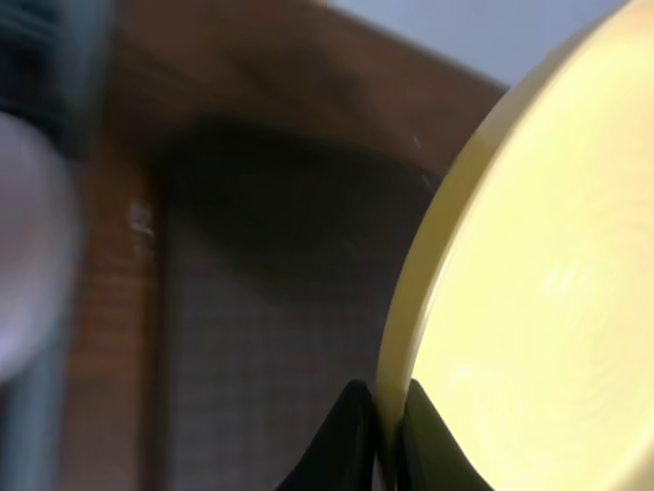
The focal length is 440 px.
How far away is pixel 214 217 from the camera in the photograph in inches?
12.99

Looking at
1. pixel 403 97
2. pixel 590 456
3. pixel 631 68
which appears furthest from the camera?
pixel 403 97

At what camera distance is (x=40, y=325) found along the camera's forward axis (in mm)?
180

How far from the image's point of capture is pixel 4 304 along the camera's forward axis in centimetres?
17.2

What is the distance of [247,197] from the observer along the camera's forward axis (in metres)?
0.348

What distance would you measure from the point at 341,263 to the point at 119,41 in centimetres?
23.0

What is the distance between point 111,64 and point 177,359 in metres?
0.205

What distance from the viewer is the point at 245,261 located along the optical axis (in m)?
0.335

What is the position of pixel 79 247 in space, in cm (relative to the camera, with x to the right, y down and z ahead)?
(-14.8, 0.1, 28.2)

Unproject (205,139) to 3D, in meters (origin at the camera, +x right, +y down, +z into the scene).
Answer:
(-0.090, -0.079, 0.340)

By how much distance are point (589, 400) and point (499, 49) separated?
0.474m

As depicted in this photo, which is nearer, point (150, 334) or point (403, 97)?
point (150, 334)

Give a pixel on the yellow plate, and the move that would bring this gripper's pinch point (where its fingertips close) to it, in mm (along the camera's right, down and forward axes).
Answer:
(617, 273), offset (90, -24, 47)

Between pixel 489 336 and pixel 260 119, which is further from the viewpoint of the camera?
pixel 260 119

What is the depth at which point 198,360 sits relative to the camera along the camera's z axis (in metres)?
0.301

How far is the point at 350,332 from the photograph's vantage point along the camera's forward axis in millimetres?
370

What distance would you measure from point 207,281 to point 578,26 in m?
0.477

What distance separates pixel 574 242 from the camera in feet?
0.420
